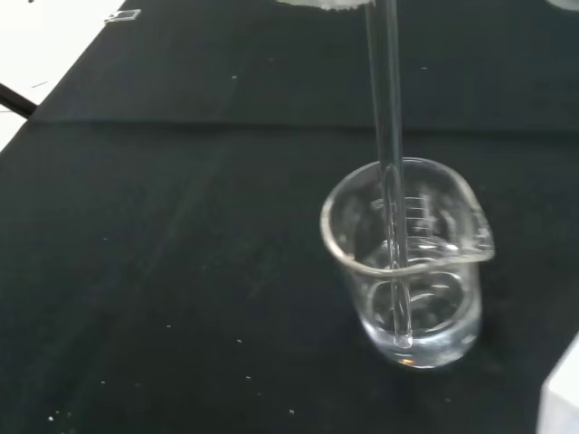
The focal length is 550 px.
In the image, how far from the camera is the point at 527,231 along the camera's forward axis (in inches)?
13.31

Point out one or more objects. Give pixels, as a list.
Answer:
- glass rod (389, 136)
- small clear beaker (412, 261)

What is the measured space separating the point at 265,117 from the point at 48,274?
21.5cm

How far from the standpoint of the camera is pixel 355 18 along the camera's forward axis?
1.748 feet

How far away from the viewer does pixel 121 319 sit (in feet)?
1.249

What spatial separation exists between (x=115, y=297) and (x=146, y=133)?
0.582 ft

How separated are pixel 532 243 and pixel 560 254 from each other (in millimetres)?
16

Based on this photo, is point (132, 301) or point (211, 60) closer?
point (132, 301)

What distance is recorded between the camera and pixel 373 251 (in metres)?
0.309

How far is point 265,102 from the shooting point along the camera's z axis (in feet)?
1.608

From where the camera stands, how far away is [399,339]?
0.919 feet

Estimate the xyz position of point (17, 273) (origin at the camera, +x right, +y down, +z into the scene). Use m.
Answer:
(-0.216, 0.044, 0.439)

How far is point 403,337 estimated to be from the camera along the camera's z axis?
0.913ft

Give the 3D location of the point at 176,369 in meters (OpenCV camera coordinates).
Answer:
(-0.071, 0.094, 0.344)

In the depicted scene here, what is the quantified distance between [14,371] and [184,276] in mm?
129

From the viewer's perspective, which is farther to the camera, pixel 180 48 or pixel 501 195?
pixel 180 48

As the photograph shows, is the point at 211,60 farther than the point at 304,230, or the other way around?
the point at 211,60

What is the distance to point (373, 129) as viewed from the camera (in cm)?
43.1
